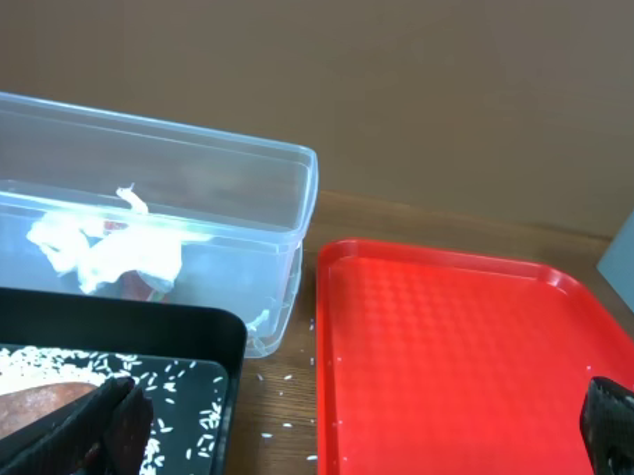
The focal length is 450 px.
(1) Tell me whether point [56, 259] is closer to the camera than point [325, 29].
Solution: Yes
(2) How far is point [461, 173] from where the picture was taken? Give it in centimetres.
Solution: 61.1 cm
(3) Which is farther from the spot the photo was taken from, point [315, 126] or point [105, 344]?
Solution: Point [315, 126]
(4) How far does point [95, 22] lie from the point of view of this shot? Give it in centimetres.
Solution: 54.7 cm
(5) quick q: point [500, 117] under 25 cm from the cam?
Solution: No
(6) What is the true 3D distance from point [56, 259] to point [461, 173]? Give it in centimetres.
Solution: 48.8 cm
